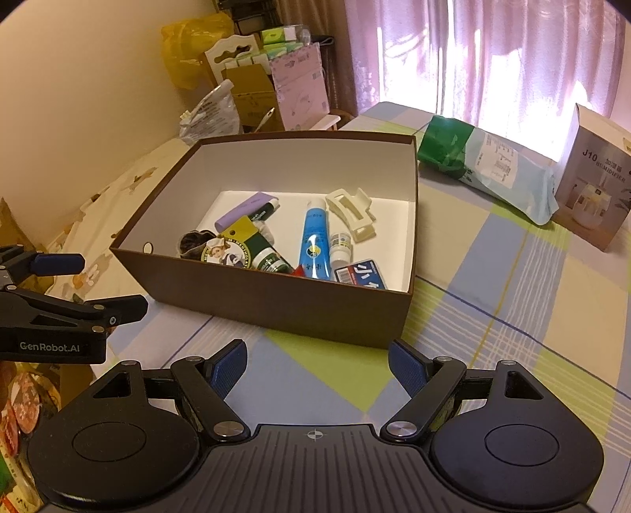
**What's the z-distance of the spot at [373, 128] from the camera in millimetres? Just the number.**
577

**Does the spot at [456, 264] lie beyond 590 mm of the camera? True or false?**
false

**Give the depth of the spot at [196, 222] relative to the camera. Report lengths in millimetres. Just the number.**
463

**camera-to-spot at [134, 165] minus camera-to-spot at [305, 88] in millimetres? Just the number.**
193

